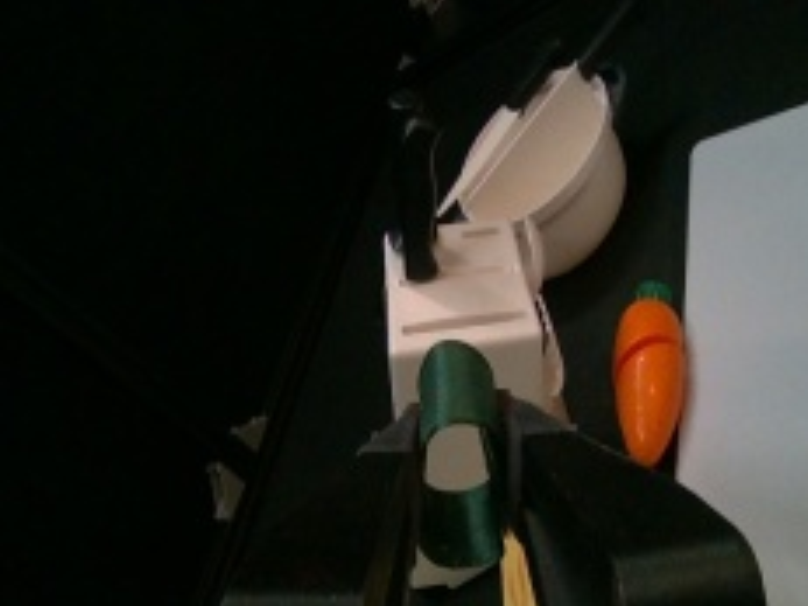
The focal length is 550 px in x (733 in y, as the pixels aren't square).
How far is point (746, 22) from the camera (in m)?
0.411
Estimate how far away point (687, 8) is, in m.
0.461
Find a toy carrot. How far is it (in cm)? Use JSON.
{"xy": [648, 376], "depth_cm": 28.0}
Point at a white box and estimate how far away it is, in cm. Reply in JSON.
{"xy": [473, 306], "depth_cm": 23.9}
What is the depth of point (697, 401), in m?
0.296
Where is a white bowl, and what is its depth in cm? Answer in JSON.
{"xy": [550, 166], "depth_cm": 38.7}
